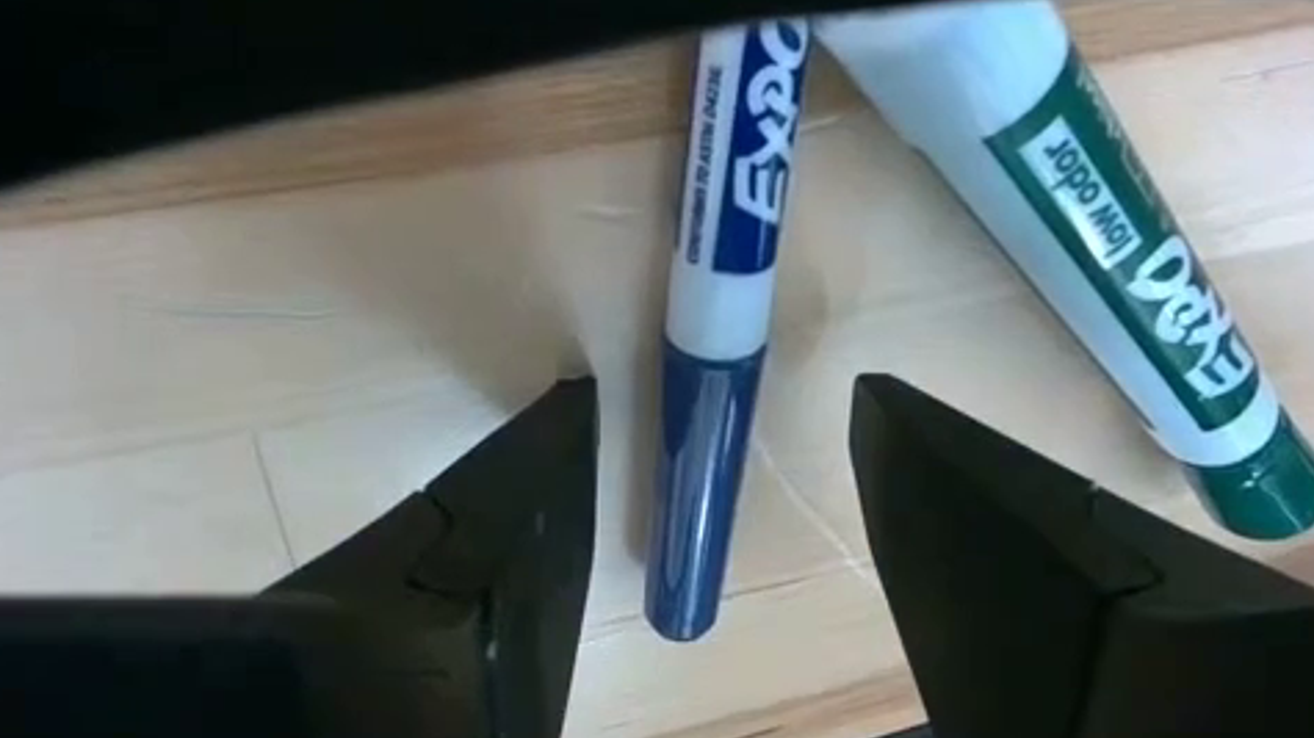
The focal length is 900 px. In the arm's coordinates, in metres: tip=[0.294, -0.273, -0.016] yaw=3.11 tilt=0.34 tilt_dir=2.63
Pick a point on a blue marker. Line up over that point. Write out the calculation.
Blue marker: pixel (712, 313)
Spot straight below the gripper: (733, 421)
Error right in the image ≈ -0.006 m
Error up in the image ≈ 0.021 m
Image right, in the arm's axes = (cos(yaw), sin(yaw)) = (cos(3.11), sin(3.11)) = (-1.000, 0.032)
Image up, in the arm's axes = (-sin(yaw), cos(yaw)) = (-0.032, -1.000)
Move = error right × image right + error up × image up = -0.006 × (-1.000, 0.032) + 0.021 × (-0.032, -1.000) = (0.005, -0.021) m
Target = tip + move = (0.294, -0.273) + (0.005, -0.021) = (0.299, -0.294) m
Length of the move = √(0.005² + (-0.021)²) = 0.022 m
Lined up before moving (within 0.02 m)? 0.022 ≥ 0.02, so no
